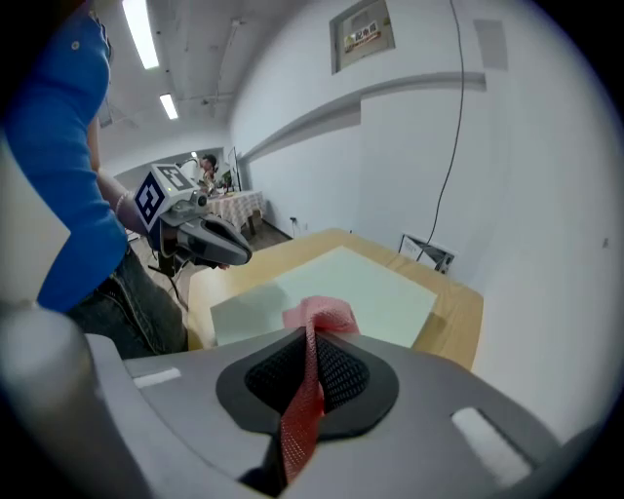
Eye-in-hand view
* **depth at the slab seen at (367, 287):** 0.8 feet.
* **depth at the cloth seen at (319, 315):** 0.3 feet.
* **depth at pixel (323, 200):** 4.5 feet.
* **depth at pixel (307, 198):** 5.2 feet.
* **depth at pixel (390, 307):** 0.7 feet.
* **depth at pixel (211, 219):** 0.7 feet.
